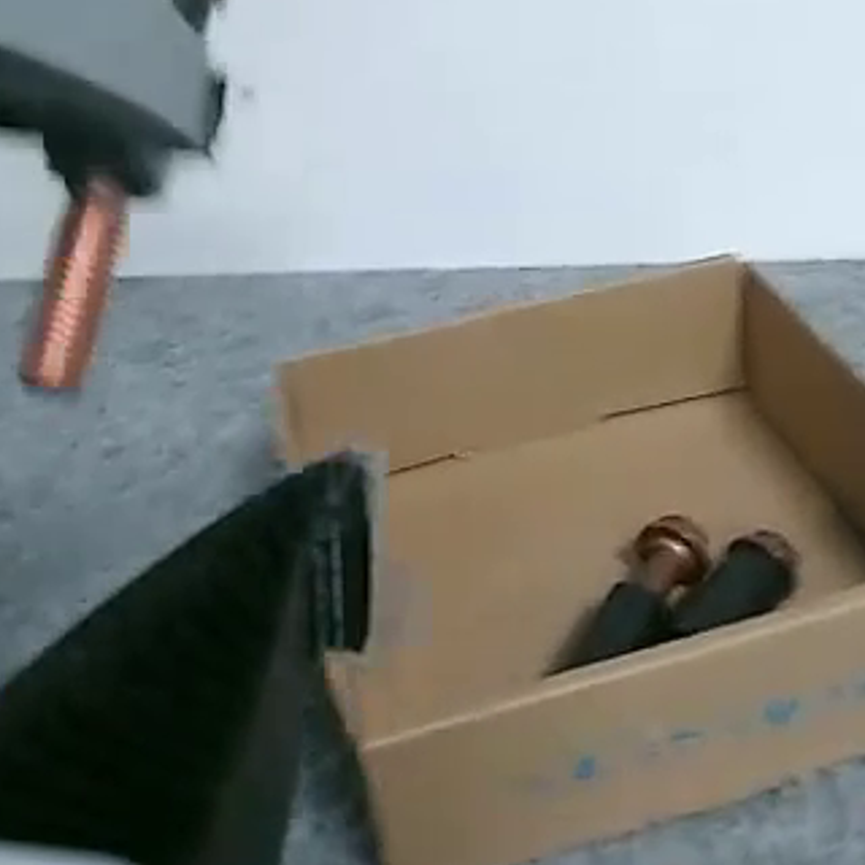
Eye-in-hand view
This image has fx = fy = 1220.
When the cardboard box and the copper-coloured bolt located at [669, 552] are compared by camera distance, the farther is the cardboard box.
Width-wise, the copper-coloured bolt located at [669, 552] comes in at 20 mm.
